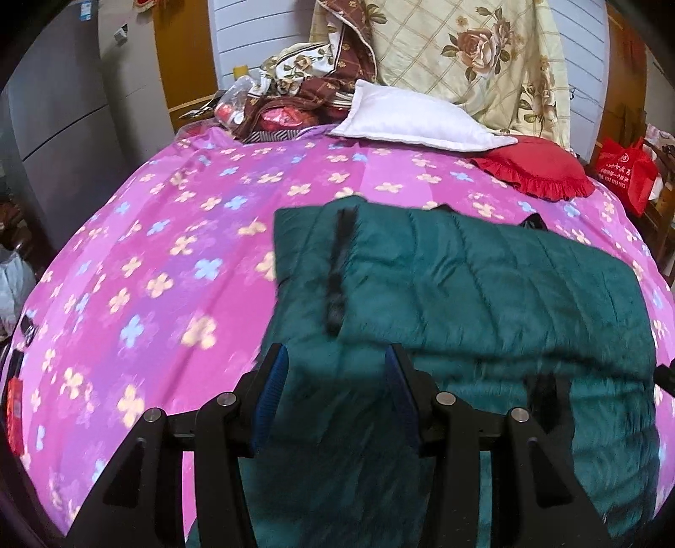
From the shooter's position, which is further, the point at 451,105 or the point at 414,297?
the point at 451,105

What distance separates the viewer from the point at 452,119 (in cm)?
49.5

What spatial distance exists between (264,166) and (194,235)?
0.759 ft

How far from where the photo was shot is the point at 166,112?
91.9 centimetres

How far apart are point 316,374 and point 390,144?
0.541 m

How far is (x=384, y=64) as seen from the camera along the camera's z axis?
62.3cm

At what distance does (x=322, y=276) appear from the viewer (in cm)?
19.2

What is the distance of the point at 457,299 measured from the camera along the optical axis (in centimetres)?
15.6

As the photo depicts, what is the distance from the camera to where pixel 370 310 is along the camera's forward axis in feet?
0.499

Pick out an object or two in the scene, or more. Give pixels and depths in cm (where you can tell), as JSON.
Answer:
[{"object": "floral quilt", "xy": [464, 55]}, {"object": "white pillow", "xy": [417, 122], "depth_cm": 49.5}, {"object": "red frilled cushion", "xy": [540, 168], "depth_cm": 39.3}, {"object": "black zipper strip", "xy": [339, 261], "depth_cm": 17.8}, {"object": "dark green quilted jacket", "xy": [485, 278], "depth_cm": 16.6}]

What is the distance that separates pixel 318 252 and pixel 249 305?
0.311 feet

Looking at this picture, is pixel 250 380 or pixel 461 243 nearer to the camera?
pixel 250 380

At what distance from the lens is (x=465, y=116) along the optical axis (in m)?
0.516

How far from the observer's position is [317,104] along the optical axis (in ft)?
2.143

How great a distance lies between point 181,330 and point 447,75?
97.8 cm

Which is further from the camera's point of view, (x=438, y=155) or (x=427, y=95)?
(x=427, y=95)

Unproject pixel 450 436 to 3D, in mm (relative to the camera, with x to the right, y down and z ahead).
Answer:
(31, 42, 57)

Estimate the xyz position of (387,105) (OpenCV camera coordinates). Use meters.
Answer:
(0.124, -0.442, 0.529)
